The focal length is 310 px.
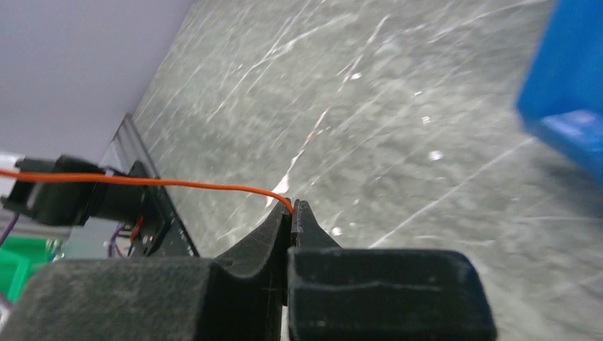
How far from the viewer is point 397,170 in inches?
9.05

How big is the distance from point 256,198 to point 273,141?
6.3 cm

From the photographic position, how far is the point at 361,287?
32 mm

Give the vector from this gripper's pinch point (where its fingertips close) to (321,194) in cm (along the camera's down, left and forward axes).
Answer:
(0.3, -1.8, 12.1)

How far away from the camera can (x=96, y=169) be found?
0.411 m

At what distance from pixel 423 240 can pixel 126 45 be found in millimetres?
678

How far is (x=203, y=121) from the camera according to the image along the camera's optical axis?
44.8cm

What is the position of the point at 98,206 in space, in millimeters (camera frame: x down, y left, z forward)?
(51, 284, 417)

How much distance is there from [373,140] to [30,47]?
0.647 m

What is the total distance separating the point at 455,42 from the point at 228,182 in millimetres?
268

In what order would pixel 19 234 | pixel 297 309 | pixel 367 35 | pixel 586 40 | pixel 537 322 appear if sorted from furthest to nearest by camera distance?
pixel 19 234
pixel 367 35
pixel 537 322
pixel 586 40
pixel 297 309

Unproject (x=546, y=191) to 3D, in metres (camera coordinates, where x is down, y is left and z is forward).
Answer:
(0.012, -0.133, 0.169)

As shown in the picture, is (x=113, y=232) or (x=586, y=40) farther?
(x=113, y=232)

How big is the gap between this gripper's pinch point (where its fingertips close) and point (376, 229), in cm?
10.0

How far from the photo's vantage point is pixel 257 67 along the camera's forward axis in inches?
15.72

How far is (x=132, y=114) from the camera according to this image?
686 millimetres

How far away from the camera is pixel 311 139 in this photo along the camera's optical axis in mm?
297

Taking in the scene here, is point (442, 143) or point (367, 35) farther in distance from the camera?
point (367, 35)

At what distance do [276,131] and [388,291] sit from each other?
0.310 metres

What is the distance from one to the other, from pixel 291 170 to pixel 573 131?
218mm

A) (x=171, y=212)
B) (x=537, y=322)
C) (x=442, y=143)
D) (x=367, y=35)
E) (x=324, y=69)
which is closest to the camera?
(x=537, y=322)

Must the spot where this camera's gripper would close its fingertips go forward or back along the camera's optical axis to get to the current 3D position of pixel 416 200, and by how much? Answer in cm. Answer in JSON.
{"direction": "forward", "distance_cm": 6.6}

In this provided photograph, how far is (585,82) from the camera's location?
0.123 meters

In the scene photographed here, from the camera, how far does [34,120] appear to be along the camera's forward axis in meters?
0.594

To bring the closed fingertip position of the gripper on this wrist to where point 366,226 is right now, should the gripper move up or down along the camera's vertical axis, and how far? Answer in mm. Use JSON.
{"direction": "down", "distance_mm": 25}

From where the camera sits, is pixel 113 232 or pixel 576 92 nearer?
pixel 576 92

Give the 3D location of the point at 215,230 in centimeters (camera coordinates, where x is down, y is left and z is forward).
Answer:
(7.0, 10.5, 35.3)
